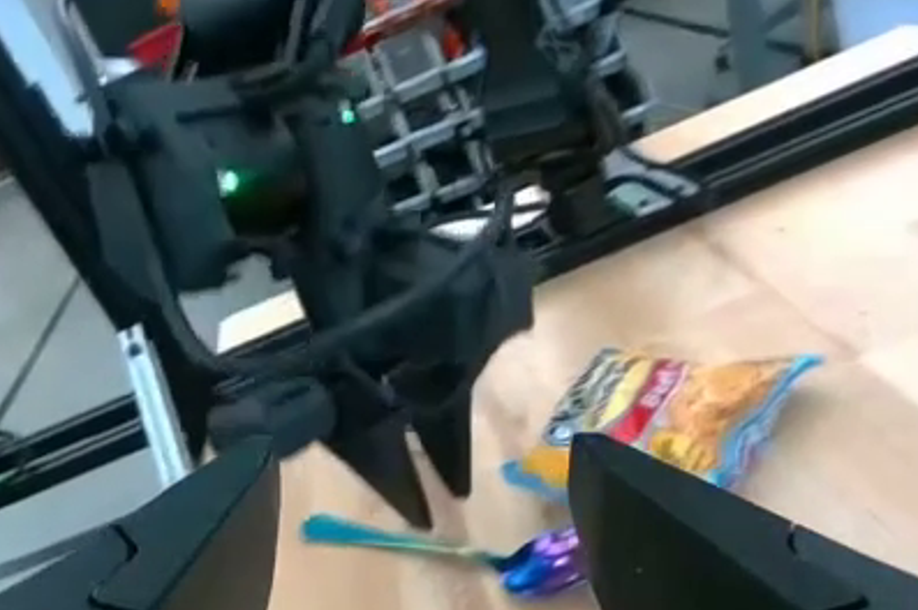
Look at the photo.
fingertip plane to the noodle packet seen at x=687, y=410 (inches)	9
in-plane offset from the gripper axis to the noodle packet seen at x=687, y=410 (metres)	right 0.15, down 0.11
